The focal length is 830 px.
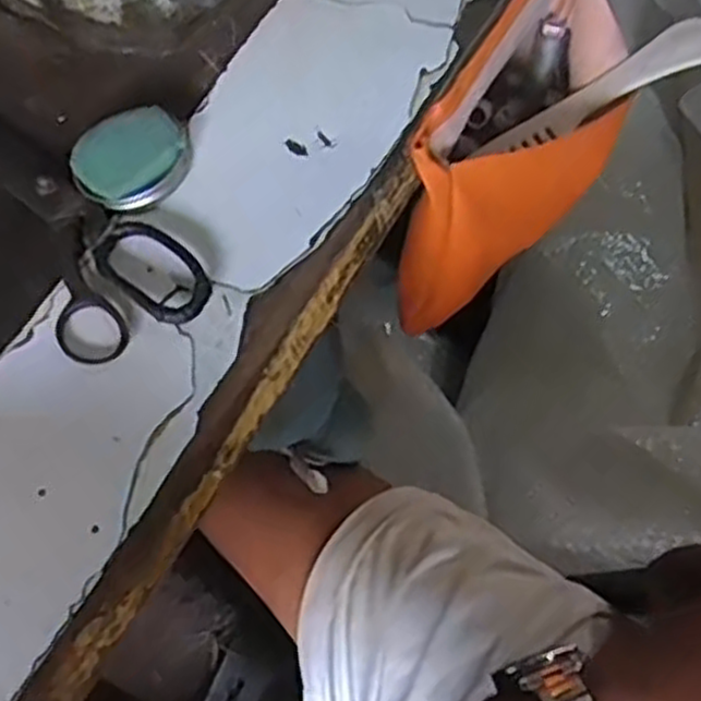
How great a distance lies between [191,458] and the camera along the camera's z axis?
356mm

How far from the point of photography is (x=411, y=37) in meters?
0.426

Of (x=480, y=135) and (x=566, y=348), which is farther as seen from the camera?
(x=566, y=348)

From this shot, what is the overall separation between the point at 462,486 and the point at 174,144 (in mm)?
500

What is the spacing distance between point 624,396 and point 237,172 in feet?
1.784

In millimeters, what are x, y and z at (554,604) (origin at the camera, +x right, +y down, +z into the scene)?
(127, 158, 512)

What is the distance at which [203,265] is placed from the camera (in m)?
0.382

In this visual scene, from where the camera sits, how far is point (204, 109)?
416 millimetres

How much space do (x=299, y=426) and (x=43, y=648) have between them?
22.2 centimetres

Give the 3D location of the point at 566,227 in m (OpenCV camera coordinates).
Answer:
(0.252, -0.143, 0.951)

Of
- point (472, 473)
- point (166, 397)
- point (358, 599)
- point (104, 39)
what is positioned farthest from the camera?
point (472, 473)

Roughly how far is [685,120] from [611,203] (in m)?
0.124

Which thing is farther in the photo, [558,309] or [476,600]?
[558,309]

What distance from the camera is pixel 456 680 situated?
18.53 inches

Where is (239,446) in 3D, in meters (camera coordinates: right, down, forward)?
(-0.050, 0.043, 0.377)

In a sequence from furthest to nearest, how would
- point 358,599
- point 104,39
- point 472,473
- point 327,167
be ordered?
point 472,473, point 358,599, point 104,39, point 327,167

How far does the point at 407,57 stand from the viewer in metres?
0.419

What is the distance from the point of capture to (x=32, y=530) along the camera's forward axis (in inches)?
13.54

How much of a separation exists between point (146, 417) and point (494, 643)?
24.3 centimetres

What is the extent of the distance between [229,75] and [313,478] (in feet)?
0.793

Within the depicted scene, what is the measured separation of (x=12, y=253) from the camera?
0.394 metres

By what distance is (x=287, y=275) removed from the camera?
379 millimetres

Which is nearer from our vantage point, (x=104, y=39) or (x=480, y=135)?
(x=104, y=39)
